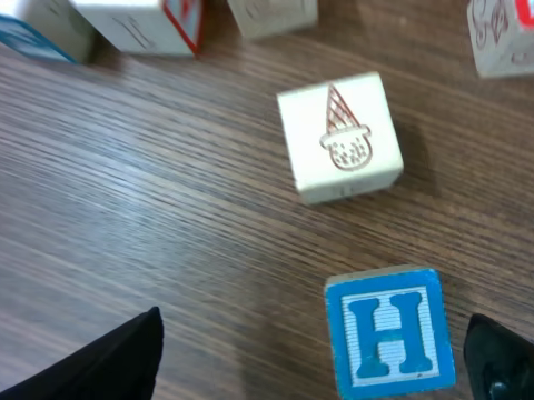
gripper move toward the pale wooden cube seen at column 147, row 27	5.9 cm to the left / 7.4 cm up / 6.8 cm forward
